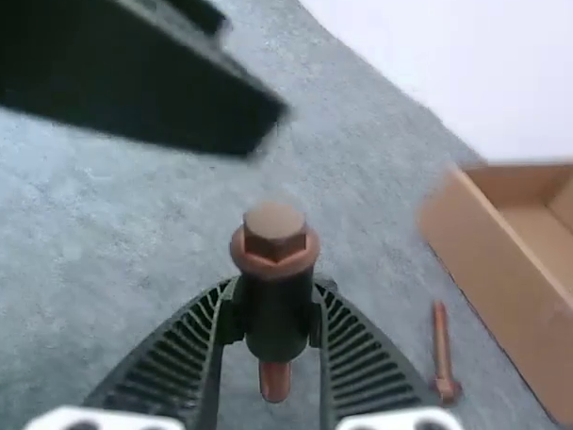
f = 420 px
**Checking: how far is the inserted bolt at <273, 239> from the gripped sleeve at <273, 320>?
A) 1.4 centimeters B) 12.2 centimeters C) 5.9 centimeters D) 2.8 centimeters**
D) 2.8 centimeters

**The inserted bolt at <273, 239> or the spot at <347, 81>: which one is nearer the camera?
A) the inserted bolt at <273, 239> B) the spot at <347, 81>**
A) the inserted bolt at <273, 239>

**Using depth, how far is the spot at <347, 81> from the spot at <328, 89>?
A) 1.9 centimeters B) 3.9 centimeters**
B) 3.9 centimeters

